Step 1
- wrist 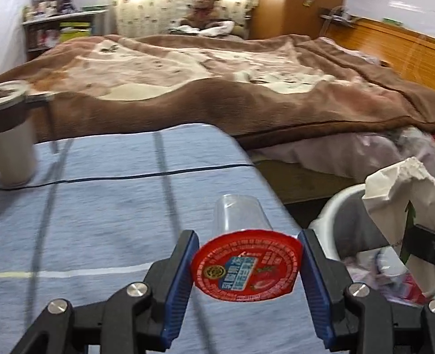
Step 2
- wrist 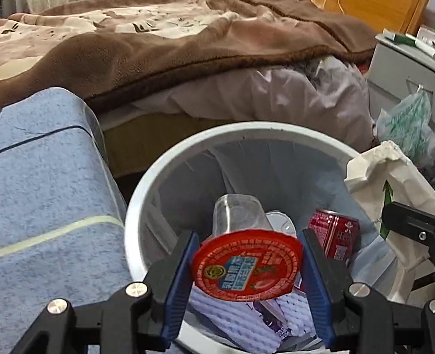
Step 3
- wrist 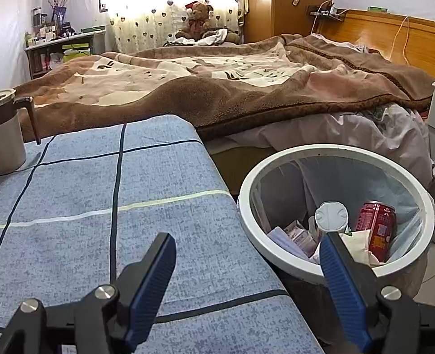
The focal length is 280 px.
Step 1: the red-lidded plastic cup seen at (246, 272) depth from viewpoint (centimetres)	10.7
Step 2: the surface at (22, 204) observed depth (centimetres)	21.2
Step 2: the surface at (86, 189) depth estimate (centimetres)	23.4
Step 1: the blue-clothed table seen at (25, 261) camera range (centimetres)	23.6
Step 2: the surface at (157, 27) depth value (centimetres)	87.1
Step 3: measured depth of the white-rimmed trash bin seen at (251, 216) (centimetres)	29.3
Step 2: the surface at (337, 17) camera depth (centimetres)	93.8
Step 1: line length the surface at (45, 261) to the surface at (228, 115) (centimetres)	51.9
